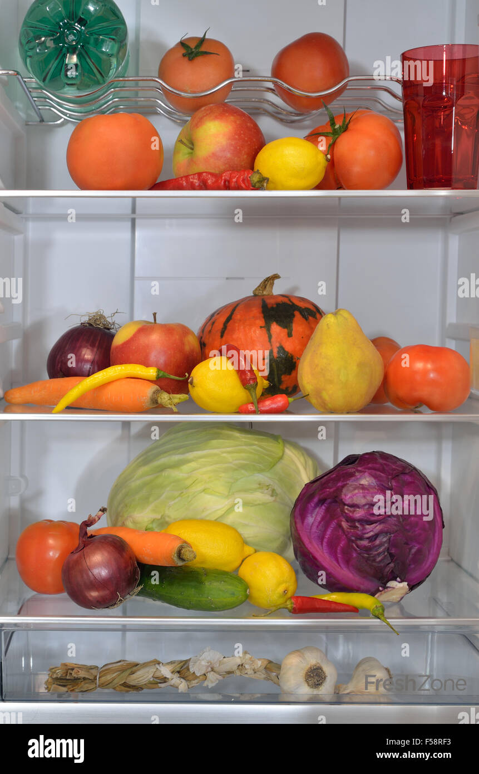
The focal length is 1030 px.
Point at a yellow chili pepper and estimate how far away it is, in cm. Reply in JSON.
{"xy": [112, 377], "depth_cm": 100.4}
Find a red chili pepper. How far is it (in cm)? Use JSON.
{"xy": [215, 182], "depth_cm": 102.3}
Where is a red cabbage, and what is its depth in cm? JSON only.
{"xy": [362, 525], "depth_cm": 100.3}
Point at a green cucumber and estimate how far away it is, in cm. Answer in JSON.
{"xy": [193, 587], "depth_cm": 101.0}
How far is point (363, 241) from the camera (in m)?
1.162
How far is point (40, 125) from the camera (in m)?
1.148
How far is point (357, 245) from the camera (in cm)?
116.2
